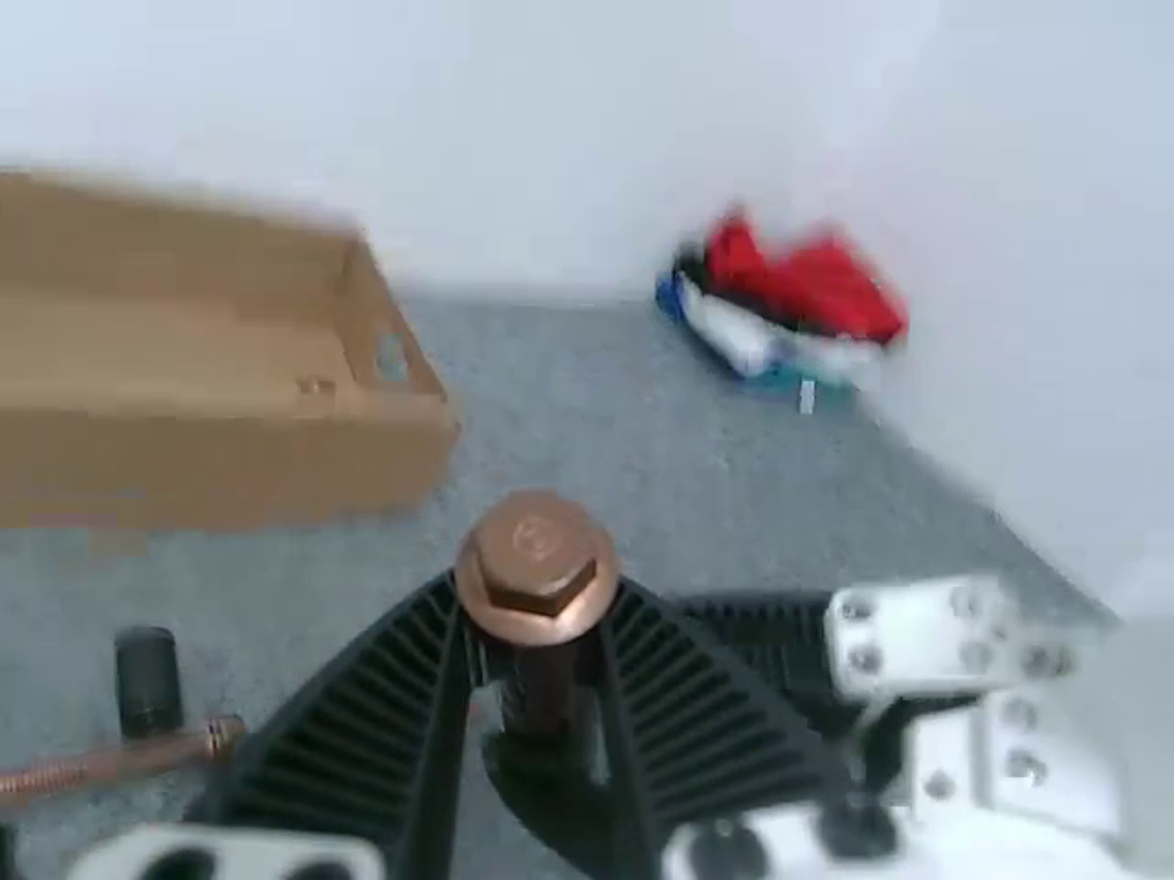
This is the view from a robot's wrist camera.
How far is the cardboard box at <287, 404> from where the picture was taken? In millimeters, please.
It's about 314 mm away.
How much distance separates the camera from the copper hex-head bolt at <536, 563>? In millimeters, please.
About 113 mm from the camera.
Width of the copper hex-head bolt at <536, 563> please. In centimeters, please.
2.1 cm
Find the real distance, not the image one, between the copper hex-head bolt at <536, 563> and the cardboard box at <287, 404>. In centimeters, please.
About 22.7 cm, straight-line.
